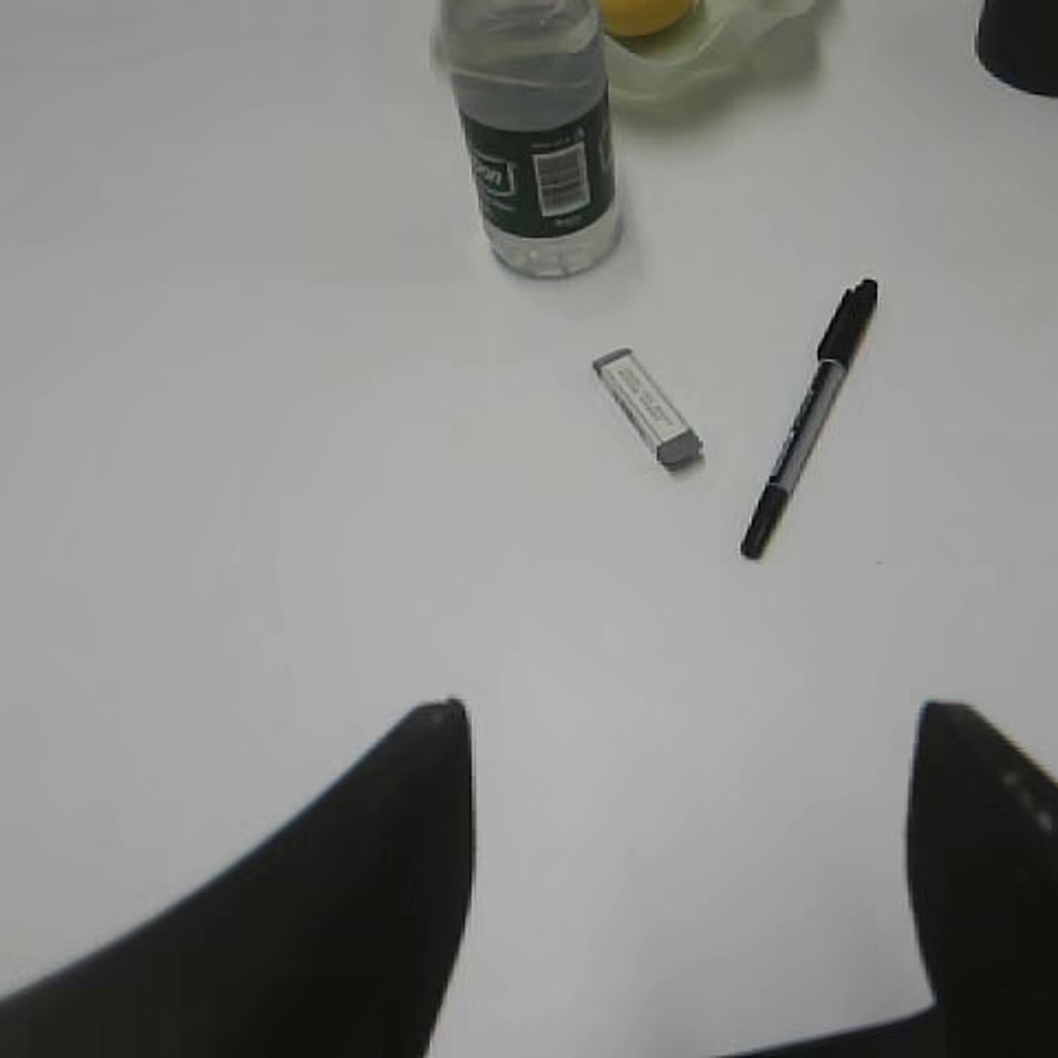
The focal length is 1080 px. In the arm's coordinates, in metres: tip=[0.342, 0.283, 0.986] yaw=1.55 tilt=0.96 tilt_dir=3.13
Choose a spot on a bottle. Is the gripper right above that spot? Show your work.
Bottle: at (523, 56)
Where the gripper would land: (674, 1047)
Error right in the picture ~ -0.055 m
Error up in the picture ~ 0.299 m
Picture right, in the arm's axes = (cos(yaw), sin(yaw)) = (cos(1.55), sin(1.55)) = (0.021, 1.000)
Picture up, in the arm's axes = (-sin(yaw), cos(yaw)) = (-1.000, 0.021)
Move = error right * picture right + error up * picture up = -0.055 * (0.021, 1.000) + 0.299 * (-1.000, 0.021) = (-0.300, -0.049) m
New position = tip + move = (0.342, 0.283) + (-0.300, -0.049) = (0.042, 0.234) m
Distance to move = sqrt((-0.300)**2 + (-0.049)**2) = 0.304 m
Lined up (within 0.02 m)? 0.304 >= 0.02, so no
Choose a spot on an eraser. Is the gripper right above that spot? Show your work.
Eraser: at (671, 439)
Where the gripper would land: (674, 1047)
Error right in the picture ~ -0.002 m
Error up in the picture ~ 0.200 m
Picture right, in the arm's axes = (cos(yaw), sin(yaw)) = (cos(1.55), sin(1.55)) = (0.021, 1.000)
Picture up, in the arm's axes = (-sin(yaw), cos(yaw)) = (-1.000, 0.021)
Move = error right * picture right + error up * picture up = -0.002 * (0.021, 1.000) + 0.200 * (-1.000, 0.021) = (-0.200, 0.002) m
New position = tip + move = (0.342, 0.283) + (-0.200, 0.002) = (0.142, 0.285) m
Distance to move = sqrt((-0.200)**2 + 0.002**2) = 0.200 m
Lined up (within 0.02 m)? 0.200 >= 0.02, so no
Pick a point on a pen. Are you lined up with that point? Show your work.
Pen: at (856, 307)
Where the gripper would land: (674, 1047)
Error right in the picture ~ 0.072 m
Error up in the picture ~ 0.268 m
Picture right, in the arm's axes = (cos(yaw), sin(yaw)) = (cos(1.55), sin(1.55)) = (0.021, 1.000)
Picture up, in the arm's axes = (-sin(yaw), cos(yaw)) = (-1.000, 0.021)
Move = error right * picture right + error up * picture up = 0.072 * (0.021, 1.000) + 0.268 * (-1.000, 0.021) = (-0.266, 0.078) m
New position = tip + move = (0.342, 0.283) + (-0.266, 0.078) = (0.076, 0.361) m
Distance to move = sqrt((-0.266)**2 + 0.078**2) = 0.277 m
Lined up (within 0.02 m)? 0.277 >= 0.02, so no
